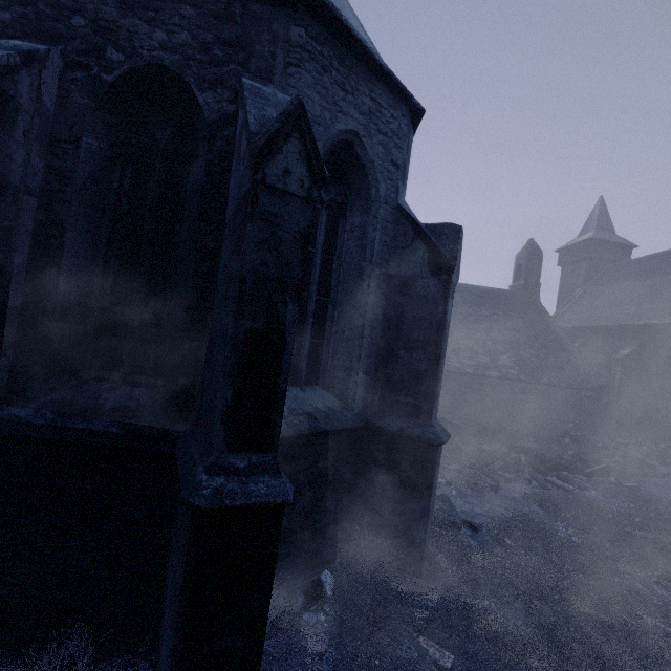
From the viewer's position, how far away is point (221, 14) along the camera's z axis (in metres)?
3.88

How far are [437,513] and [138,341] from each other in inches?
239

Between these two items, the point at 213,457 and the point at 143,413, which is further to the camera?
the point at 143,413

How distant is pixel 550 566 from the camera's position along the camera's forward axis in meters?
5.84

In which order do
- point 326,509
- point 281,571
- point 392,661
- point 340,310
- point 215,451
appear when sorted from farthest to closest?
1. point 340,310
2. point 326,509
3. point 281,571
4. point 392,661
5. point 215,451

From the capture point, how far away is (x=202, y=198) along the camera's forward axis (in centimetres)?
383

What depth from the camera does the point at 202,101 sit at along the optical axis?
3848 millimetres

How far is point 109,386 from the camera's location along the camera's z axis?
391 centimetres

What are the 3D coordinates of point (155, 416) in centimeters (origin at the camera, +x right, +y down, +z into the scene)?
(-197, 89, 367)

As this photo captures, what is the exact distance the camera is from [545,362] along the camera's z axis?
64.6 feet

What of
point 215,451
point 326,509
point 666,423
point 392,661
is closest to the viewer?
point 215,451

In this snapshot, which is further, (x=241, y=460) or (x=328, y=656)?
(x=328, y=656)

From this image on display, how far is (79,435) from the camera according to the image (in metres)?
3.22

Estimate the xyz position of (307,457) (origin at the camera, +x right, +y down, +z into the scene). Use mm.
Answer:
(-355, 1560, 4285)

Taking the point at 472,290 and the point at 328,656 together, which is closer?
the point at 328,656

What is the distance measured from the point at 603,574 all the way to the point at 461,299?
63.9 feet

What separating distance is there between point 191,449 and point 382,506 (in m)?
3.25

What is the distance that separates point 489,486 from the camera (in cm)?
931

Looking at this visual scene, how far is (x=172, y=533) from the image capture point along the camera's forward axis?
10.2 ft

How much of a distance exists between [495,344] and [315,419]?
18632 millimetres

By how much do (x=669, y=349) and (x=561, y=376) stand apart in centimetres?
675

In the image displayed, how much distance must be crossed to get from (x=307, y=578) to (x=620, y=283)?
104ft

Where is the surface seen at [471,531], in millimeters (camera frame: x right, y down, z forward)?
(2790, 4018, 6895)
